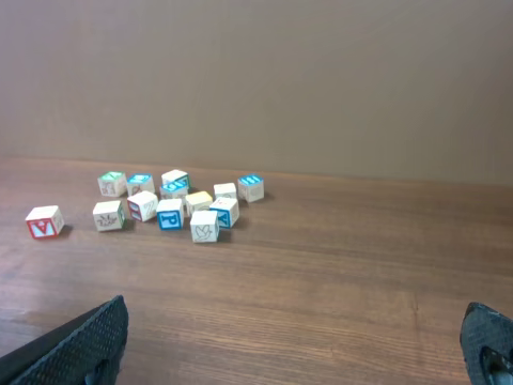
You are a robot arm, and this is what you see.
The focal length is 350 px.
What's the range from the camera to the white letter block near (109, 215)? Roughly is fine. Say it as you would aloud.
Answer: Forty-five centimetres.
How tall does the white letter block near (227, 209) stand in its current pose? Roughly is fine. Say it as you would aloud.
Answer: Three centimetres.
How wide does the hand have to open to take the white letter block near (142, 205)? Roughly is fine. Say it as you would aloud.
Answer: Four centimetres.
